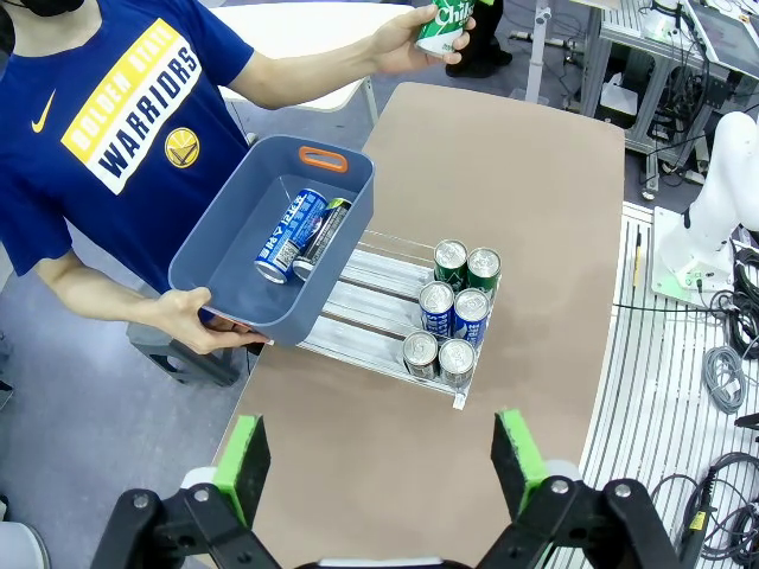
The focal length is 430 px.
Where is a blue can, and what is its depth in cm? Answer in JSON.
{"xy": [299, 224], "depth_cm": 56.1}
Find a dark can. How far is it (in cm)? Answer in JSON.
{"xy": [336, 212], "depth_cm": 58.4}
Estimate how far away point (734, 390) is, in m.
0.700
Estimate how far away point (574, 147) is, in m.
0.882
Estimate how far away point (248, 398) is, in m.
0.737
